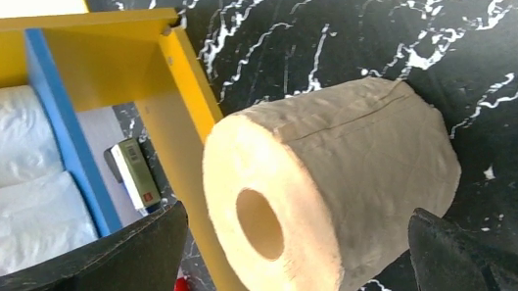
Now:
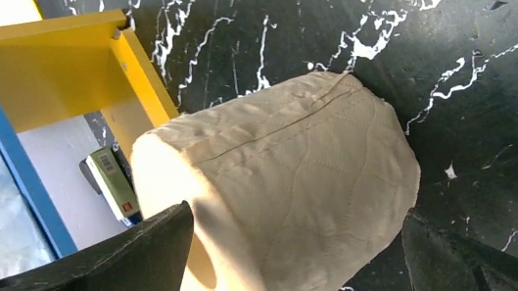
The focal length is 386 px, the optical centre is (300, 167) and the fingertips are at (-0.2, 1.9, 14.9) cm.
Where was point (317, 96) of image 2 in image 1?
[378, 97]
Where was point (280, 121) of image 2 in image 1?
[350, 115]
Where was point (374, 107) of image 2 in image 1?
[425, 111]
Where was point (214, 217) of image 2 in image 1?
[297, 188]
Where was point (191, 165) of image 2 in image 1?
[281, 142]
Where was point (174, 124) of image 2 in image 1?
[259, 109]
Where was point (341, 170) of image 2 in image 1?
[399, 161]
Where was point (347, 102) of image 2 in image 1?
[403, 104]
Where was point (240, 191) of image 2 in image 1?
[322, 168]
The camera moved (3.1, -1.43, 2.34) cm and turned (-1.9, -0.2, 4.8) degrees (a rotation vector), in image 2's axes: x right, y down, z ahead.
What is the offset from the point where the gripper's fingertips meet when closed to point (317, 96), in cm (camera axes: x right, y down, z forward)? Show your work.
In image 1: (378, 97)
Lens distortion: small
Corrected for the turn = (378, 97) rotated by (1.9, 0.2, -4.8) degrees = (373, 77)
Parallax in x = 373 - 317 = 56 px
Pixels from centre = 373 - 300 = 73 px
Depth = (focal length * move right - pixels from centre * move ahead) / parallax = (386 * 3.1 - 73 * 2.34) / 56 = (1196.6 - 170.82) / 56 = 1025.78 / 56 = 18.3 cm
Right of the camera = (x - centre x) * depth / focal length = (317 - 300) * 18.3 / 386 = 0.8 cm
Down from the camera = (y - centre y) * depth / focal length = (96 - 167) * 18.3 / 386 = -3.4 cm
Offset = (right, down, depth) - fingertips = (0.8, -3.4, 18.3) - (-0.2, 1.9, 14.9) = (1.0, -5.3, 3.4) cm
Between the fingers? no
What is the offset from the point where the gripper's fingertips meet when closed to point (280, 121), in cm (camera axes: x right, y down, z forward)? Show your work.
In image 1: (350, 115)
Lens distortion: small
Corrected for the turn = (350, 115) rotated by (1.9, 0.2, -4.8) degrees = (347, 98)
Parallax in x = 347 - 280 = 67 px
Pixels from centre = 347 - 300 = 47 px
Depth = (focal length * move right - pixels from centre * move ahead) / parallax = (386 * 3.1 - 47 * 2.34) / 67 = (1196.6 - 109.98) / 67 = 1086.62 / 67 = 16.2 cm
Right of the camera = (x - centre x) * depth / focal length = (280 - 300) * 16.2 / 386 = -0.8 cm
Down from the camera = (y - centre y) * depth / focal length = (121 - 167) * 16.2 / 386 = -1.9 cm
Offset = (right, down, depth) - fingertips = (-0.8, -1.9, 16.2) - (-0.2, 1.9, 14.9) = (-0.6, -3.8, 1.3) cm
Between the fingers? no
